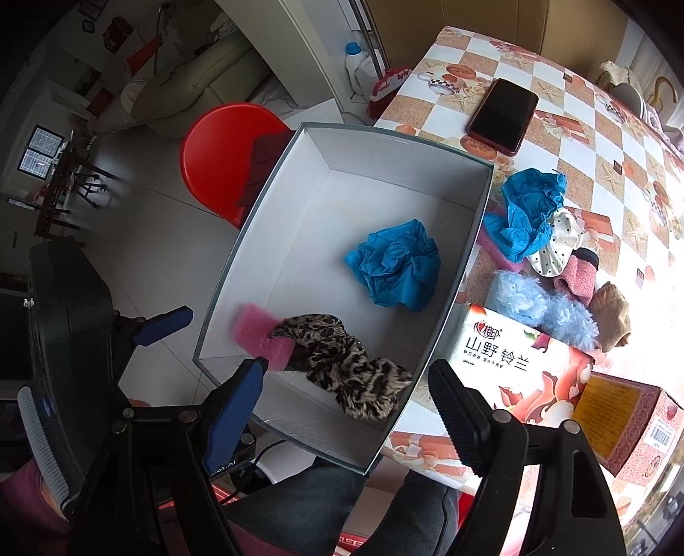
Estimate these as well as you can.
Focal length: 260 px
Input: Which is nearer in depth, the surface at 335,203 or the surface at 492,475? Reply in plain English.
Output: Comparing the surface at 335,203 and the surface at 492,475, the smaller distance from the camera belongs to the surface at 492,475.
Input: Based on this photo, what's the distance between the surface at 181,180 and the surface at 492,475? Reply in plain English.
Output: Going straight from the surface at 181,180 to the surface at 492,475 covers 176.8 centimetres.
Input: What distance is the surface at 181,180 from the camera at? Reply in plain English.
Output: In this image, the depth of the surface at 181,180 is roughly 128.0 centimetres.
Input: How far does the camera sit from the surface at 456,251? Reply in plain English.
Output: The depth of the surface at 456,251 is 27.3 centimetres.
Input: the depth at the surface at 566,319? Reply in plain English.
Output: The surface at 566,319 is at a depth of 18.4 centimetres.
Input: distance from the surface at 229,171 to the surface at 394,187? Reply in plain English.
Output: The actual distance between the surface at 229,171 and the surface at 394,187 is close to 51.7 centimetres.
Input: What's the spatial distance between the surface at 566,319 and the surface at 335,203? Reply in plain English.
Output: The Euclidean distance from the surface at 566,319 to the surface at 335,203 measures 29.5 centimetres.
